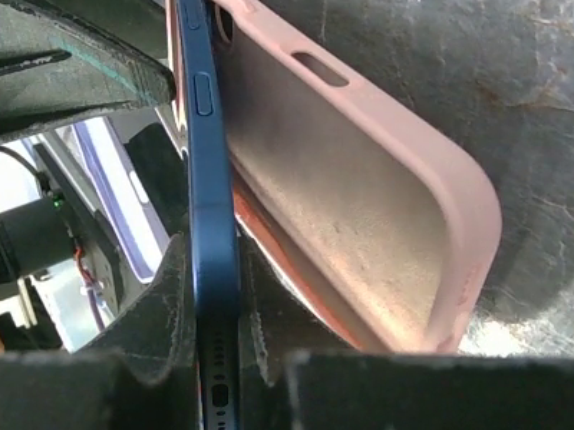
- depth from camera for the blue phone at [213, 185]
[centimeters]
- 10.1 cm
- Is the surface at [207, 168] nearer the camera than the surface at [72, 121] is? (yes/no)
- yes
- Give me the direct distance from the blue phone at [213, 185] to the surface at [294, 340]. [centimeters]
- 3.3 cm
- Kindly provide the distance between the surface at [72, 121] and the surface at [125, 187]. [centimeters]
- 15.7 cm
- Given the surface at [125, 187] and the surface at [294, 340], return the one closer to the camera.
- the surface at [294, 340]
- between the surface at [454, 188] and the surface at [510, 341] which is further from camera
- the surface at [510, 341]
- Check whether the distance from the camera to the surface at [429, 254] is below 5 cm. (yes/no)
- no
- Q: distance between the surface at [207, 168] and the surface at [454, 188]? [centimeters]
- 4.4 cm
